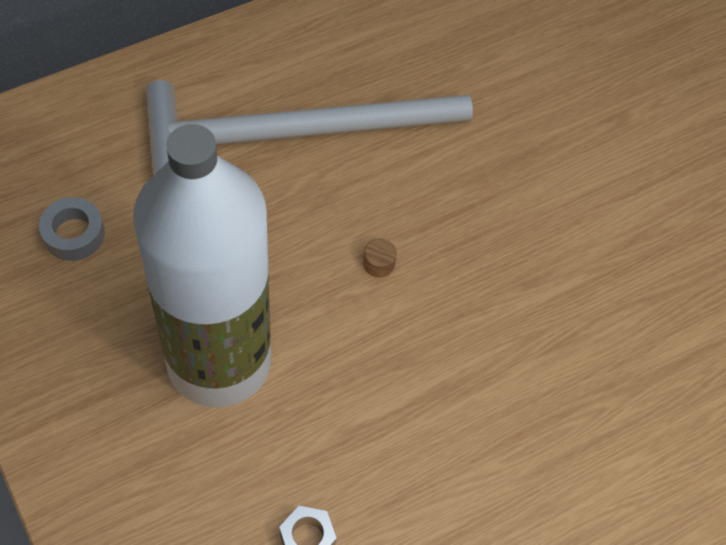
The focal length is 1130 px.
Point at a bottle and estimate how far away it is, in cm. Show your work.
Location: (206, 270)
Opposite edges: (146, 279), (267, 251)
Span in the image = √((267 − 146)² + (279 − 251)²) = 124 px
True span ≈ 8.4 cm
Depth = focal length × true span / span in the image = 1130 × 8.4 / 124 = 76.5 cm
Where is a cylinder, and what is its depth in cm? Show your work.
Location: (380, 257)
Opposite edges: (376, 276), (382, 238)
Span in the image = √((382 − 376)² + (276 − 238)²) = 38 px
True span ≈ 3.4 cm
Depth = focal length × true span / span in the image = 1130 × 3.4 / 38 = 101.1 cm
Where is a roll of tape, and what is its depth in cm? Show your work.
Location: (64, 214)
Opposite edges: (62, 199), (81, 258)
Span in the image = √((81 − 62)² + (258 − 199)²) = 62 px
True span ≈ 5.7 cm
Depth = focal length × true span / span in the image = 1130 × 5.7 / 62 = 103.9 cm
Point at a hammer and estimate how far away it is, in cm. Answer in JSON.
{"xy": [297, 119], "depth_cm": 105.0}
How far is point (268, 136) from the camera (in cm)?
105.1
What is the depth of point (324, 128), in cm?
105.5
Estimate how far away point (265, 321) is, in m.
0.860
